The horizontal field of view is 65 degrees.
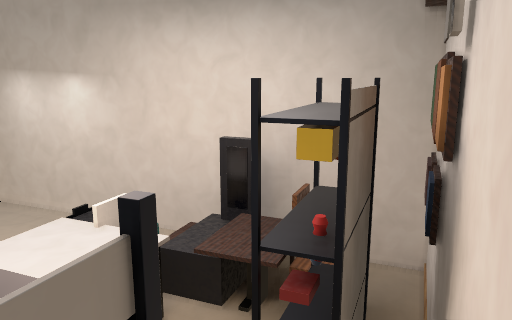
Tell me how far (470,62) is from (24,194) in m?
6.957

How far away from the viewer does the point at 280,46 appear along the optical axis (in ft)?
15.036

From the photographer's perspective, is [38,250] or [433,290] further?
[38,250]

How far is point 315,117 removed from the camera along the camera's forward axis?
180.8 centimetres

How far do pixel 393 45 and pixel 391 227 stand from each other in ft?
6.442

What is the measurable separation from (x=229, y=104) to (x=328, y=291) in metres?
2.856

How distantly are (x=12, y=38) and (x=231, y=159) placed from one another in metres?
4.261

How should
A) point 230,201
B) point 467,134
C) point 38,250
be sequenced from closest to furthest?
point 467,134
point 38,250
point 230,201

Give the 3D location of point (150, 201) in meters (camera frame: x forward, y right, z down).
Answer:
(0.535, -0.140, 0.055)

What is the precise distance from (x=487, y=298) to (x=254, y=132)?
1.127 m

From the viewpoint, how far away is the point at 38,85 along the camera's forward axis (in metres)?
6.112

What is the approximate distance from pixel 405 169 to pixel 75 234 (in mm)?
3335

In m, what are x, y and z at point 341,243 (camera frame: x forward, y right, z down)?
(1.765, 0.375, 0.366)

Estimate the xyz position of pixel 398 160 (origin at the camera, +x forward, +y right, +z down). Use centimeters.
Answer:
(432.7, 153.2, 0.5)

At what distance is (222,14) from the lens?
188.03 inches

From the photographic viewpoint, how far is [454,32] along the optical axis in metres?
1.816

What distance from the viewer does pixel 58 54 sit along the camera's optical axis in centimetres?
584.8

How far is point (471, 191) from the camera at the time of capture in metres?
1.367

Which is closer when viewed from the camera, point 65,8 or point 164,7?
point 164,7

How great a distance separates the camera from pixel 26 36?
6.018 m

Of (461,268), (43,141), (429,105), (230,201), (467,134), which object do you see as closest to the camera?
(461,268)

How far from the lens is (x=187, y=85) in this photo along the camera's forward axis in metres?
5.135

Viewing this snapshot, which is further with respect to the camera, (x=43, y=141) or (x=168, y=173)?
(x=43, y=141)
